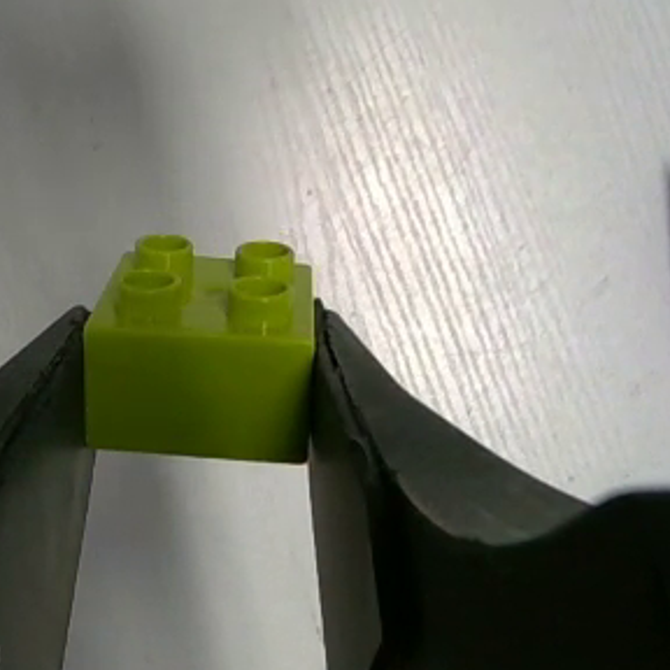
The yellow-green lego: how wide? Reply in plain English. 3.1cm or so.
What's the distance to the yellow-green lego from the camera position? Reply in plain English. Depth: 12.3cm.
